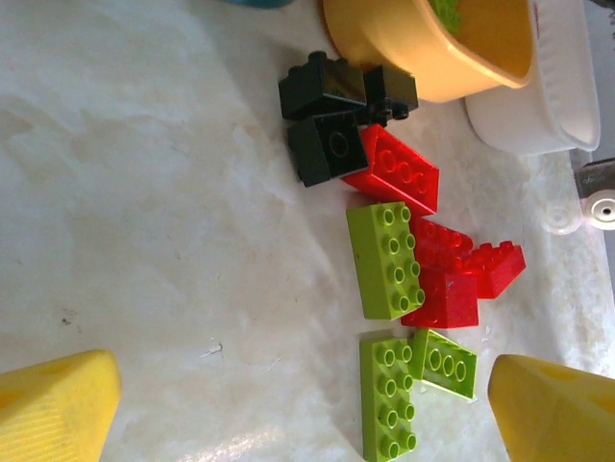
Q: In standard image coordinates, is the x value of the green brick near (440, 363) less than half the image width?
A: no
Q: If arms enter from the left and right edges of the photo and the nearer arm always does the grasp, should the left arm take the green brick near (440, 363)?
A: no
